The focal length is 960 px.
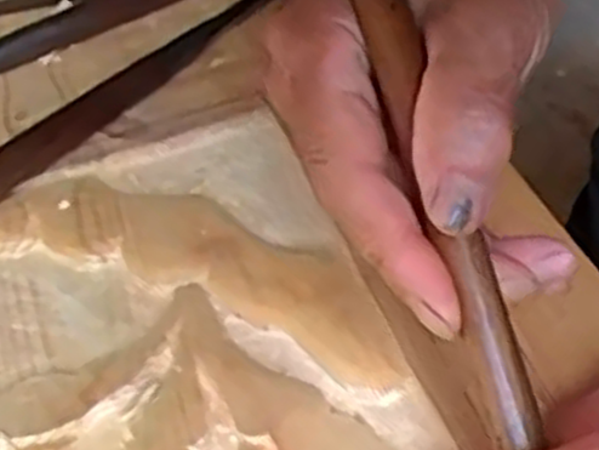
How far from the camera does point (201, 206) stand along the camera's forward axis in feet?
1.248

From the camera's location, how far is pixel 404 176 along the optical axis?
256mm

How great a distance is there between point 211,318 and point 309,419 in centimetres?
5.8

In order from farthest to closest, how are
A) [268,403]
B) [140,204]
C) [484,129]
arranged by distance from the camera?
1. [140,204]
2. [268,403]
3. [484,129]

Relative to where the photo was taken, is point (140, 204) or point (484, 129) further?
point (140, 204)

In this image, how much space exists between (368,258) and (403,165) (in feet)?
0.088

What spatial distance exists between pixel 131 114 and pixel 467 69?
0.688ft

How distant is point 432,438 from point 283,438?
1.84 inches

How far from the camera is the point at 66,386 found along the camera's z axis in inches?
12.72

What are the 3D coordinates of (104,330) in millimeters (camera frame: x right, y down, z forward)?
(-70, 38, 345)

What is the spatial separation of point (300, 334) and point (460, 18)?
12.8cm

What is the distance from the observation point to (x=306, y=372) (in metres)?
0.323

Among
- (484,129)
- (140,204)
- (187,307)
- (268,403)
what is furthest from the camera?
(140,204)

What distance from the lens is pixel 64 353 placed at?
1.108 feet

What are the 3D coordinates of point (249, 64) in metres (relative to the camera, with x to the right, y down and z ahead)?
(-0.023, -0.073, 0.437)

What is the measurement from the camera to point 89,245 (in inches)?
14.57

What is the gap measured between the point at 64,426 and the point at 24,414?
0.015 metres

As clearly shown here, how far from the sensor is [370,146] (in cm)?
25.2

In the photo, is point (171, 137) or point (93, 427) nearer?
point (93, 427)

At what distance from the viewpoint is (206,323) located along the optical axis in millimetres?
339

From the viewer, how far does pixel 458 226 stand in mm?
235

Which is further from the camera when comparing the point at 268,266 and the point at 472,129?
the point at 268,266

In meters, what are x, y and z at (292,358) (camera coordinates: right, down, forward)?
(-0.002, 0.046, 0.329)
